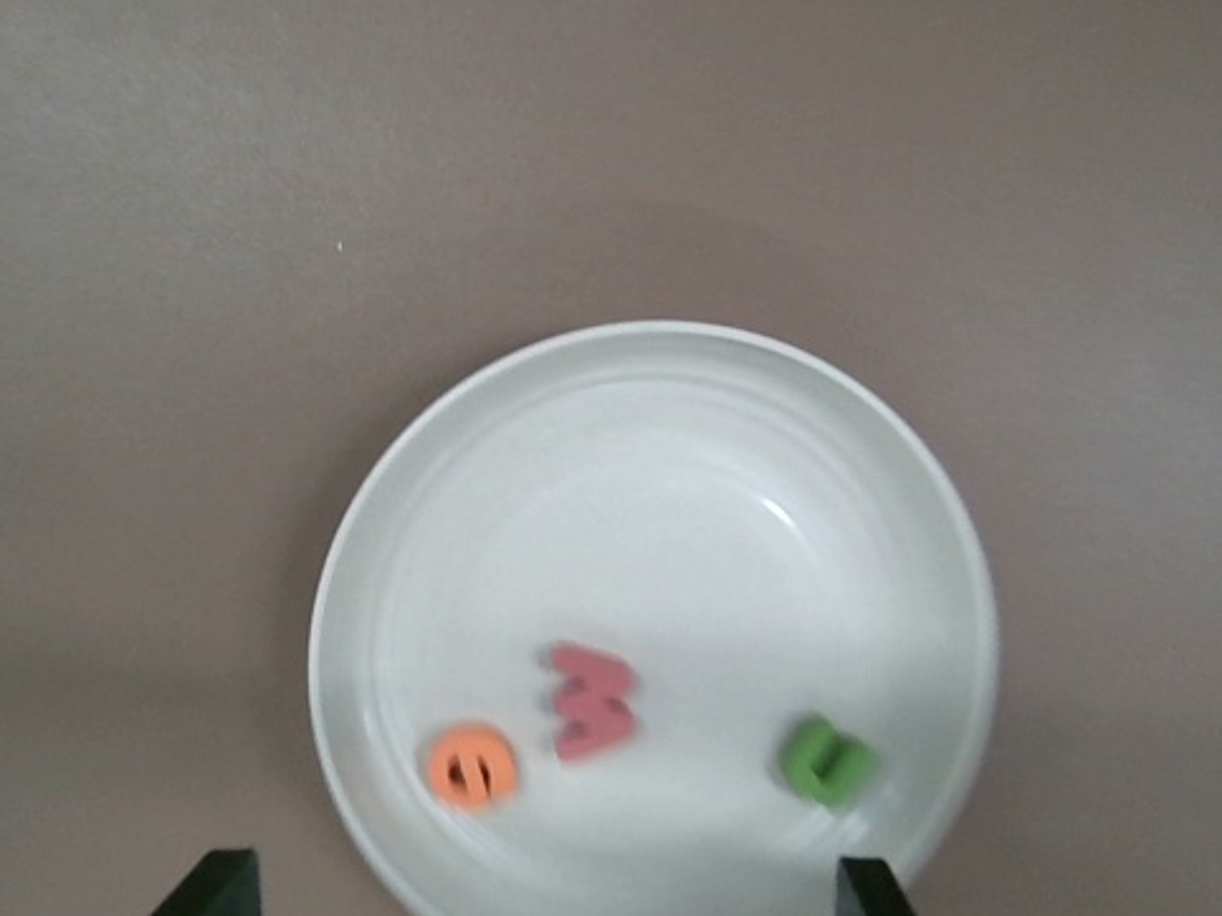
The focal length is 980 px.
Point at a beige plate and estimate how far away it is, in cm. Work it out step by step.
Location: (654, 390)
Edges: (310, 632), (995, 693)
Apparent span = sqrt((995 - 310)^2 + (693 - 632)^2) = 688 px
Physical span ≈ 20.1 cm
Distance = focal length * physical span / apparent span = 980 * 20.1 / 688 = 28.6 cm
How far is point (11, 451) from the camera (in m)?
0.282
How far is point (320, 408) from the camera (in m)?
0.289
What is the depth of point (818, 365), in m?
0.276
